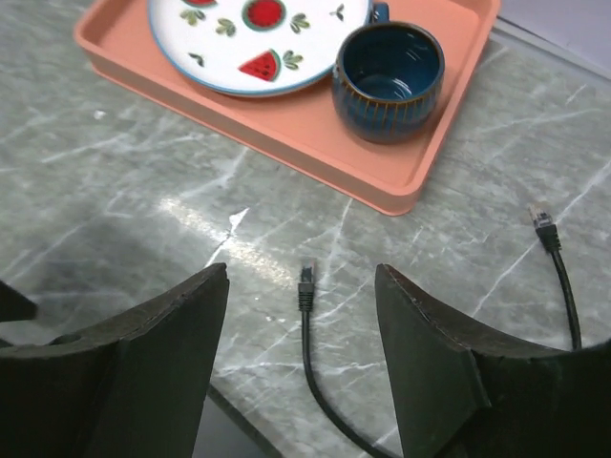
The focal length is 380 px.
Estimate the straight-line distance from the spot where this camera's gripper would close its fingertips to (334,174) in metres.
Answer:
0.175

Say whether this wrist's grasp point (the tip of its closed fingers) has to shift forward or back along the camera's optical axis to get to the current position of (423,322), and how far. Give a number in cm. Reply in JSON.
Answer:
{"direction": "back", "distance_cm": 6.2}

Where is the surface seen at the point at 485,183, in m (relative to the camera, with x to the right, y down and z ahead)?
(0.153, -0.038, 0.331)

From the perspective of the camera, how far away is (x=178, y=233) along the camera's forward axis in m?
0.329

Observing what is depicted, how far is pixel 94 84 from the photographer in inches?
14.59

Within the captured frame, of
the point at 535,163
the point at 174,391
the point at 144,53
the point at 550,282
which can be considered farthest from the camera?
the point at 144,53

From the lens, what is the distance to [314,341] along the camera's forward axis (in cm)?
30.3

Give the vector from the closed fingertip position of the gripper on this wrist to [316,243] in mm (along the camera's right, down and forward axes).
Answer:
(8, -4, 173)

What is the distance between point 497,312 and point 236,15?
1.159 feet

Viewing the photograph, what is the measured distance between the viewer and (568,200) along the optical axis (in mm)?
325

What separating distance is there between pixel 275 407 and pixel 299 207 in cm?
16.4

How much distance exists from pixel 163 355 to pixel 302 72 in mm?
298

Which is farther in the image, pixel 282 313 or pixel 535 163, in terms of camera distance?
pixel 535 163

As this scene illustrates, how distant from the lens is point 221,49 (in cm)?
34.3

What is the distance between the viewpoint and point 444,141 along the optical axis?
34.2cm

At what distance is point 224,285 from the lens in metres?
0.150

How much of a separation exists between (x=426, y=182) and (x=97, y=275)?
0.298 m

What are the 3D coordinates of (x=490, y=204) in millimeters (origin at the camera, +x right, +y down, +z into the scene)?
(155, -20, 326)

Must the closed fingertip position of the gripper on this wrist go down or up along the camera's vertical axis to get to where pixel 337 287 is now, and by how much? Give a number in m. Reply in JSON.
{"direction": "down", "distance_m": 0.032}

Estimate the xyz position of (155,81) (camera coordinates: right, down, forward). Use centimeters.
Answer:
(-13.9, -12.8, 32.8)

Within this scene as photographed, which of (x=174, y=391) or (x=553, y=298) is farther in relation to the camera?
(x=553, y=298)

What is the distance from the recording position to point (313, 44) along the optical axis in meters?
0.342

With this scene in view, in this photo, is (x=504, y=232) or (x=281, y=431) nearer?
(x=281, y=431)

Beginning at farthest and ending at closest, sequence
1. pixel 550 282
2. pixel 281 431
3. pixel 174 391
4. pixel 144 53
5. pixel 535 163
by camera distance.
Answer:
pixel 144 53 → pixel 535 163 → pixel 550 282 → pixel 281 431 → pixel 174 391

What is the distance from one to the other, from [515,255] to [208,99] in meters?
0.291

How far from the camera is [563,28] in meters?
0.341

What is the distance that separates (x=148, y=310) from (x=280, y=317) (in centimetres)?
22.0
